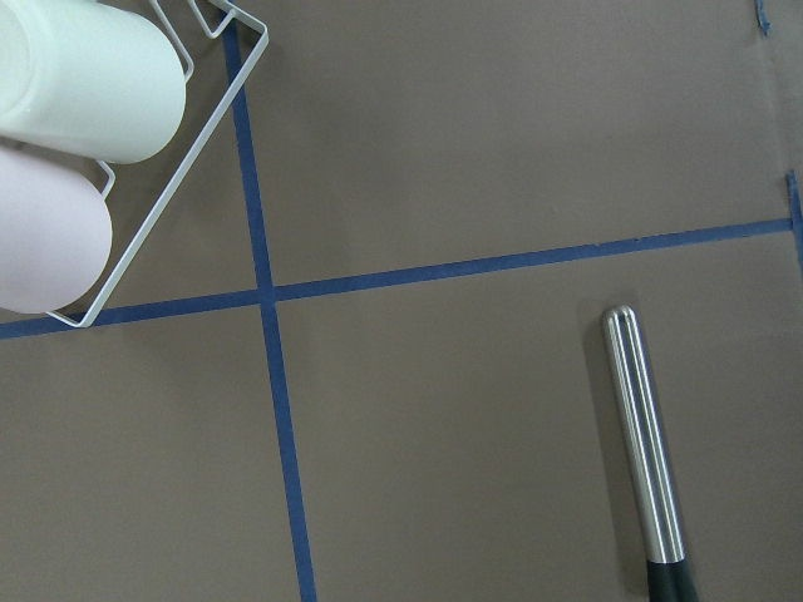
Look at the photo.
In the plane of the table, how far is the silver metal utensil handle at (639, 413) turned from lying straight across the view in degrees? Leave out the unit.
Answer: 81
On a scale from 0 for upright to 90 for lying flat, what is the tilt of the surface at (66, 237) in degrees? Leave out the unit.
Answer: 18
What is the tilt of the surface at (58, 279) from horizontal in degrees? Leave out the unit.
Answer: 76
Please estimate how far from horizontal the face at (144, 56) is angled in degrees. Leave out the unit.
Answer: 60
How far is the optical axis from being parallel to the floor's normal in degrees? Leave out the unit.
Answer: 9
